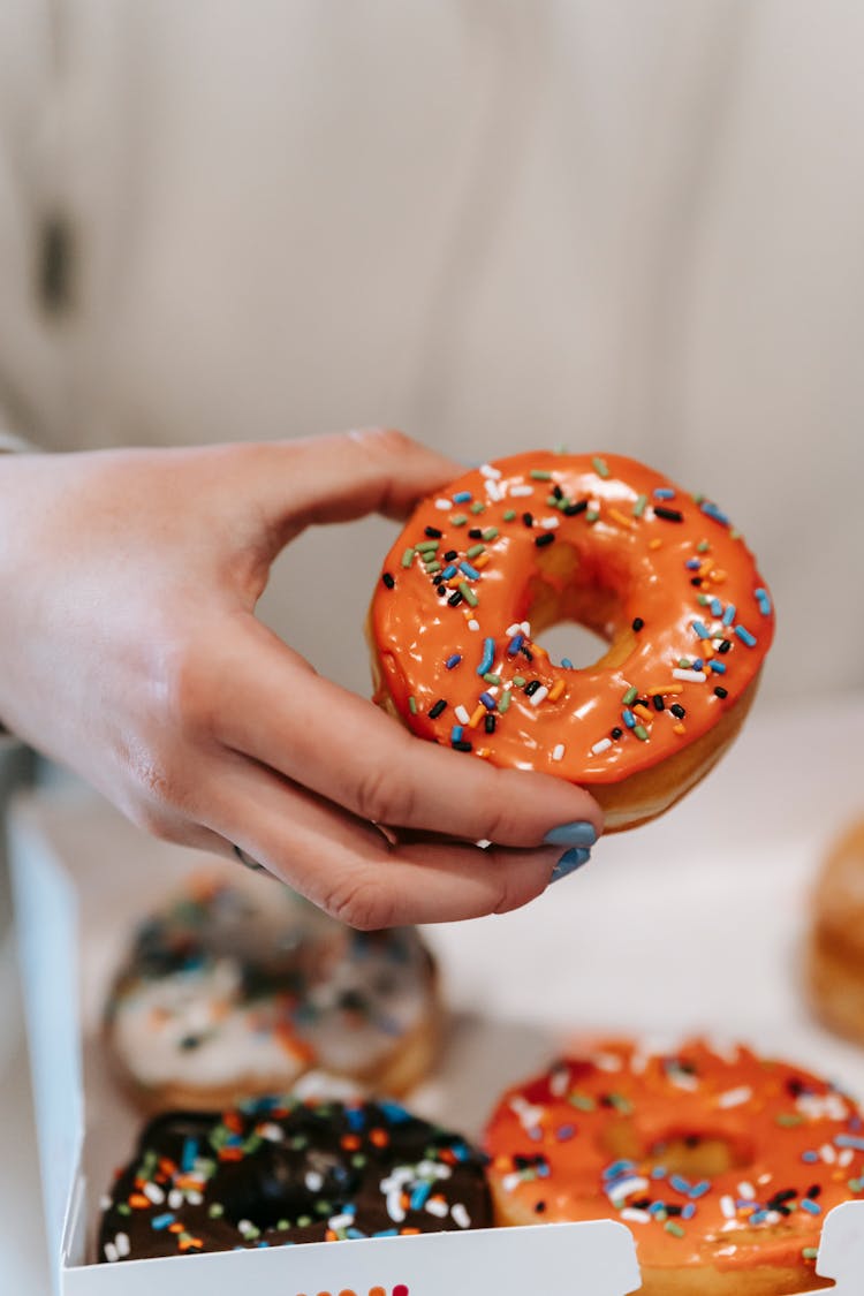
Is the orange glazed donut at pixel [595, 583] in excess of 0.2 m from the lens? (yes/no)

Yes.

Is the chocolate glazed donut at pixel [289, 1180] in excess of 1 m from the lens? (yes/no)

No.

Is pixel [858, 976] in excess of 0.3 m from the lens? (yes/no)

Yes.

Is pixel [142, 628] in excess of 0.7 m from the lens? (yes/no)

No.

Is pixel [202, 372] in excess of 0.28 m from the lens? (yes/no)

Yes.

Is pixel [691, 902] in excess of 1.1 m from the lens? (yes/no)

No.

